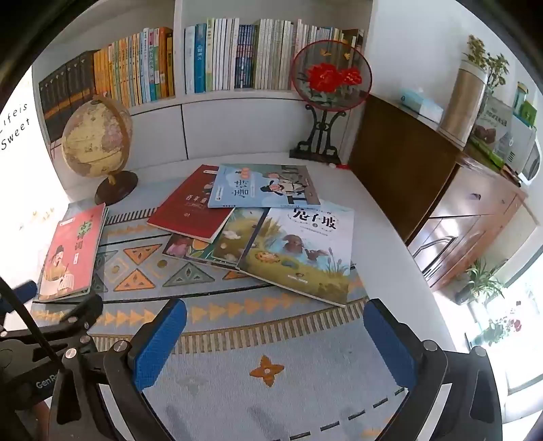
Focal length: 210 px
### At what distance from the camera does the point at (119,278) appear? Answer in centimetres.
28 cm.

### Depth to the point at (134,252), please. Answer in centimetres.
32 cm.

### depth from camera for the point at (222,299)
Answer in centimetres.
29 cm.

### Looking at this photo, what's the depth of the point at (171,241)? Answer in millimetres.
342 mm.

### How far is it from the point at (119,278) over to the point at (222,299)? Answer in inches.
8 in.

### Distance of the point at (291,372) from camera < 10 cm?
No.

